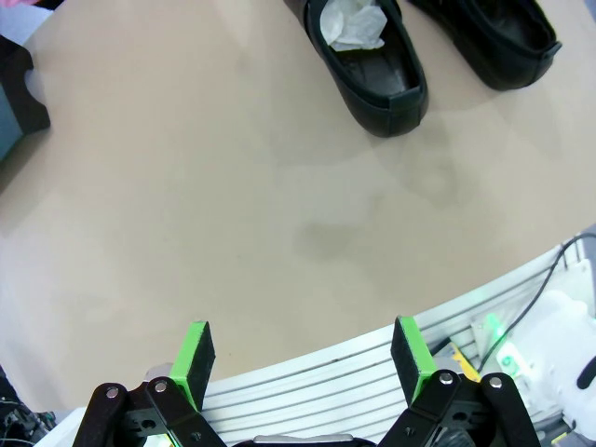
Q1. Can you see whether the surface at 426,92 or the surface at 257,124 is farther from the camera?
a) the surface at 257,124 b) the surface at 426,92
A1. a

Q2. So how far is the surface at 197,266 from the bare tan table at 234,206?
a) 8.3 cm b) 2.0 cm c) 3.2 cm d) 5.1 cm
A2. a

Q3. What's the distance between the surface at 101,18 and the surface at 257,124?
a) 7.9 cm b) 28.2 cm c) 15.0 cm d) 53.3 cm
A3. b

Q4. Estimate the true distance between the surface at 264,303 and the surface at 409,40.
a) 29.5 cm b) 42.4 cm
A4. a

